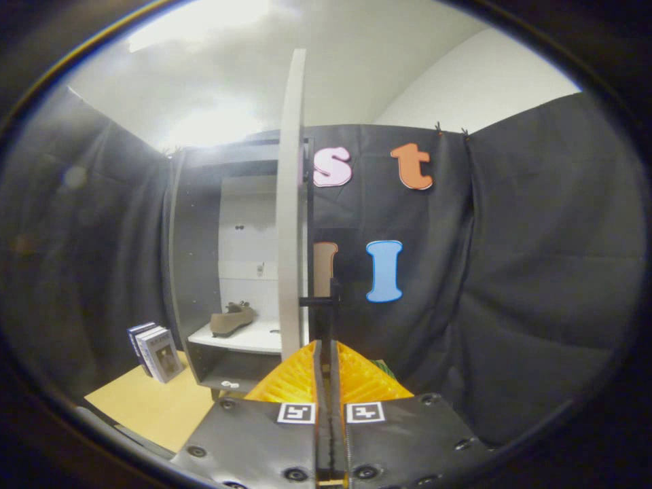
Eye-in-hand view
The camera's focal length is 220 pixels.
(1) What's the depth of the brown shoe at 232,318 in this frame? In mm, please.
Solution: 574 millimetres, roughly.
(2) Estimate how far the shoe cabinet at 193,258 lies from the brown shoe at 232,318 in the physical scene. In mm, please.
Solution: That's roughly 240 millimetres.
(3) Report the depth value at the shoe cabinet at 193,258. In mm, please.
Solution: 590 millimetres or so.
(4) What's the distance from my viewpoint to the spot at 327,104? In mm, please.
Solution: Maybe 1690 millimetres.
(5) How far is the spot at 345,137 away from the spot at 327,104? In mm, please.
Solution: Just about 1159 millimetres.
